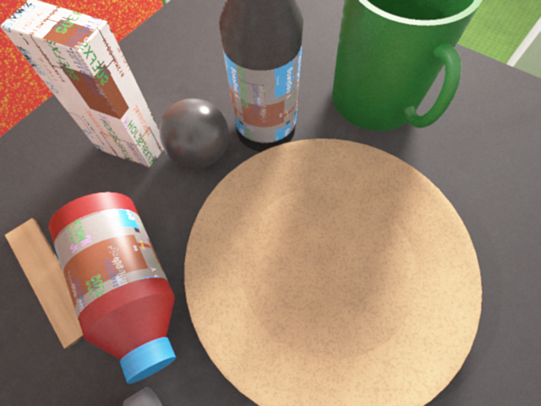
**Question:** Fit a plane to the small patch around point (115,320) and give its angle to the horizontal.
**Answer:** 35°.

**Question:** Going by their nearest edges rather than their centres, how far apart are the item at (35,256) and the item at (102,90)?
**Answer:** 3.1 in.

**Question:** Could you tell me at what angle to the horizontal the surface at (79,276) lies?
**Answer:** 27°.

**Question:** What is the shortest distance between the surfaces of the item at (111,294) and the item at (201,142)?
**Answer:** 1.8 in.

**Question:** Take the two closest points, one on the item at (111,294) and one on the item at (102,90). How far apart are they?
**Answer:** 1.7 in.

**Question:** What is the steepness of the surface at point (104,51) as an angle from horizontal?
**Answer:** 90°.

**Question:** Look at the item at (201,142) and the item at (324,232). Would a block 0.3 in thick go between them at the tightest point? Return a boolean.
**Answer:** True

